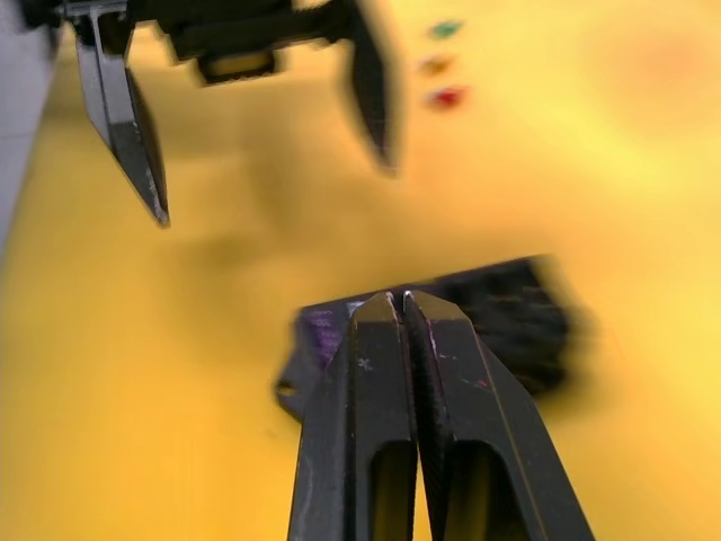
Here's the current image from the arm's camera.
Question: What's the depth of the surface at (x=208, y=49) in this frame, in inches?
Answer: Looks like 7 inches.

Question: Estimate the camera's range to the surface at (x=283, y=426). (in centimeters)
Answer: Its depth is about 15 centimeters.

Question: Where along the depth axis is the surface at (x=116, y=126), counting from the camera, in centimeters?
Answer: It's 14 centimeters away.

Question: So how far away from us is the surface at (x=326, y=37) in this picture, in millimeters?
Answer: The surface at (x=326, y=37) sits about 181 millimeters away.

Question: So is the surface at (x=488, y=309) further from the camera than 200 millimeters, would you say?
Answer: no

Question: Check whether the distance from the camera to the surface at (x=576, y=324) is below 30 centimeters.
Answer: yes

